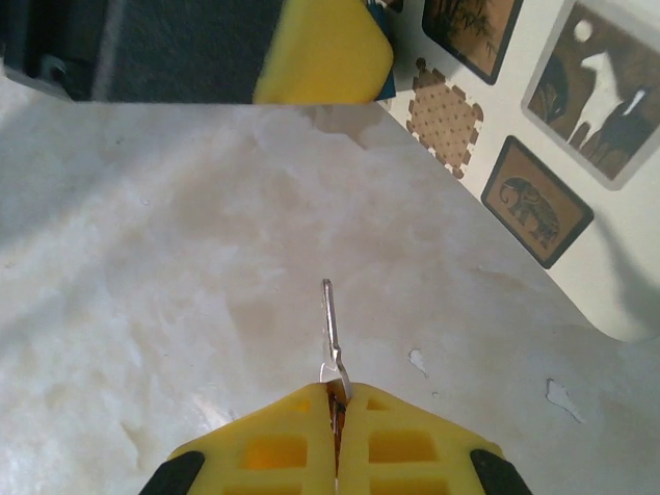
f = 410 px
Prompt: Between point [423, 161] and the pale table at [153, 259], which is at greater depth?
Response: pale table at [153, 259]

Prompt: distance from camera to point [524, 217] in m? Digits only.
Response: 0.116

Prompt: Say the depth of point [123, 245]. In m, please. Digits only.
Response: 0.236

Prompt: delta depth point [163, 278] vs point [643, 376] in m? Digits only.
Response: 0.078

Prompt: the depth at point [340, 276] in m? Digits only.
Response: 0.188

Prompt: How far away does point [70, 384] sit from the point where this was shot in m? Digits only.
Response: 0.215

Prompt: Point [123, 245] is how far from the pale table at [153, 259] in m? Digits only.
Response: 0.025

